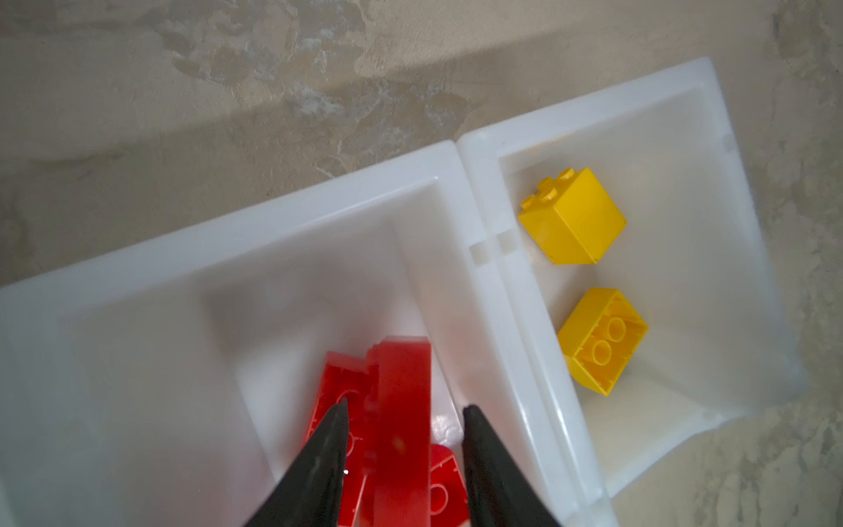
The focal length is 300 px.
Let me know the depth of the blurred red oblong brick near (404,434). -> 10.0 centimetres.
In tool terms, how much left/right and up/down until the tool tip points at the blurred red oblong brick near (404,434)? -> Left: 0.1 centimetres, down: 0.7 centimetres.
